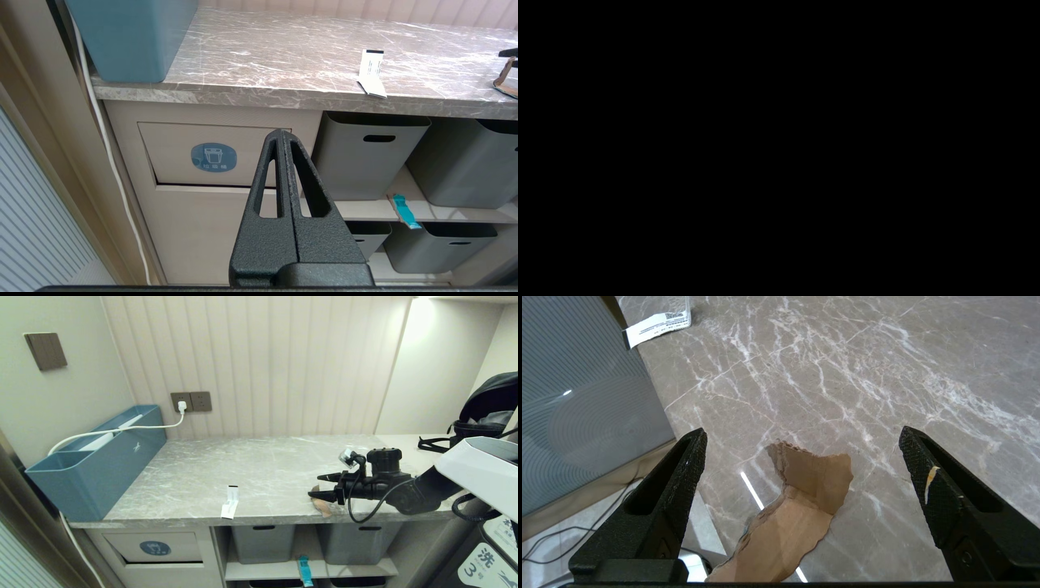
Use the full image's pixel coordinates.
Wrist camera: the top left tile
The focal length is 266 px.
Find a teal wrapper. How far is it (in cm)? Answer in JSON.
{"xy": [402, 205], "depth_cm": 80.7}
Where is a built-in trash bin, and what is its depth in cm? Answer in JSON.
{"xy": [214, 156], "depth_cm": 59.6}
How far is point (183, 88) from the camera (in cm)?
42.7
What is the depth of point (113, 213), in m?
0.65
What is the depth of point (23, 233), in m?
0.43
